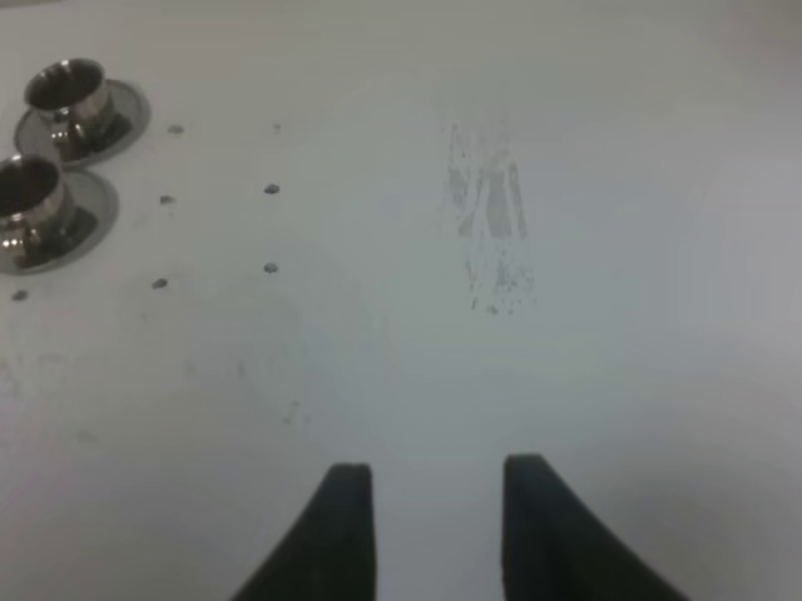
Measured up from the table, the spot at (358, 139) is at zero inches.
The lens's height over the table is fourteen inches.
